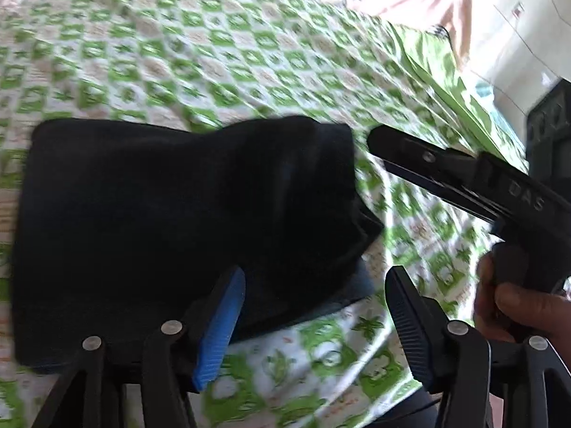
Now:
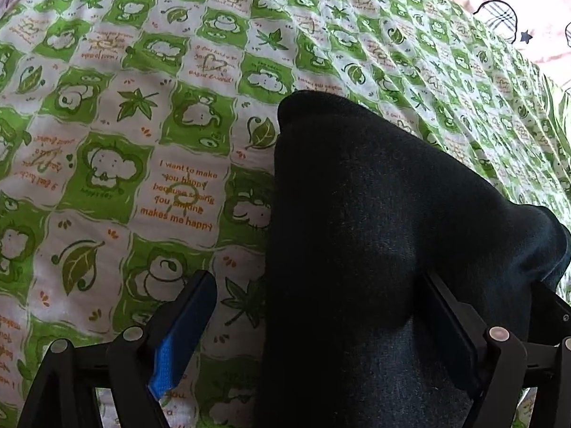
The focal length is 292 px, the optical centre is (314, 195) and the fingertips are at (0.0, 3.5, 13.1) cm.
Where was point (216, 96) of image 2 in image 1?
[24, 151]
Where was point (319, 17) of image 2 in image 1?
[104, 60]
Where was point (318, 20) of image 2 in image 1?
[102, 63]
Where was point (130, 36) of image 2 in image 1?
out of view
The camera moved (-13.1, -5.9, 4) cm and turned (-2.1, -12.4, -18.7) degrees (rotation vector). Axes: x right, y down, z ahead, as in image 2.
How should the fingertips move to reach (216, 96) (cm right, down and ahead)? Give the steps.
In image 1: (24, 151)
Lens distortion: too large to triangulate
Depth ≈ 16.0 cm
Right of the camera ≈ -5.8 cm
Down from the camera ≈ -5.9 cm
Offset = (right, down, depth) - fingertips = (-5.8, -5.9, 16.0) - (0.0, 3.5, 13.1) = (-5.8, -9.4, 2.9) cm
Would closing now pinch that exact spot? no
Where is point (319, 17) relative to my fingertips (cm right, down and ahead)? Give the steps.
In image 1: (104, 60)
Lens distortion: too large to triangulate
Depth ≈ 24.5 cm
Right of the camera ≈ 0.5 cm
Down from the camera ≈ -17.2 cm
Offset = (right, down, depth) - fingertips = (0.5, -17.2, 24.5) - (0.0, 3.5, 13.1) = (0.5, -20.7, 11.4) cm
Would closing now pinch that exact spot? no
